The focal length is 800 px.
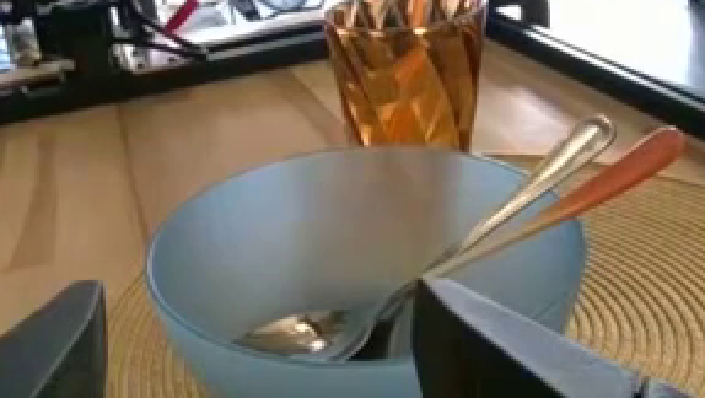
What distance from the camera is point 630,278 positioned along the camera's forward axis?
1.349ft

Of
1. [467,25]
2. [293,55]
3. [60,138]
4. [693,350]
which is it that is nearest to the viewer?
[693,350]

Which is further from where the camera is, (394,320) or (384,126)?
(384,126)

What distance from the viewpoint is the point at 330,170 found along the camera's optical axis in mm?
411

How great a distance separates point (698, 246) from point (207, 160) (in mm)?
315

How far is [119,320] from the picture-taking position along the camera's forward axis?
15.83 inches

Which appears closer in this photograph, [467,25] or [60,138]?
[467,25]

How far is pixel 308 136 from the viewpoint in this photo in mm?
604

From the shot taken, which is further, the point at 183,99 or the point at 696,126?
the point at 183,99

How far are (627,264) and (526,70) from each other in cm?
30.0

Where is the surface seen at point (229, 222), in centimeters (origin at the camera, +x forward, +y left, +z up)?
(38.0, 6.0, -1.1)

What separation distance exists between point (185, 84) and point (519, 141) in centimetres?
32.5

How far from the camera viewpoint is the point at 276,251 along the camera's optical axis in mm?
396

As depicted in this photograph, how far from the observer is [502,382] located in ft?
0.282

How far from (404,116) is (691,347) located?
17.7cm

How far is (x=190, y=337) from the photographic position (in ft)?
0.935

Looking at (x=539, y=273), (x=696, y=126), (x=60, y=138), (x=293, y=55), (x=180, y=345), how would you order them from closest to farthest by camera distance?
(x=180, y=345) → (x=539, y=273) → (x=696, y=126) → (x=60, y=138) → (x=293, y=55)

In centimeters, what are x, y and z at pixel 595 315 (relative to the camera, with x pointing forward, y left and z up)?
(38.7, -10.7, -5.3)

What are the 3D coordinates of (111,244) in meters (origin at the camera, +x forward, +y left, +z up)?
(0.475, 0.149, -0.028)

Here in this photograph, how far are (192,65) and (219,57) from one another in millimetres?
27

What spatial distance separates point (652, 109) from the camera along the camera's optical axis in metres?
0.583

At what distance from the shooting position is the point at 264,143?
59.7 centimetres

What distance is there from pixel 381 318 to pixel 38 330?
10.83 inches
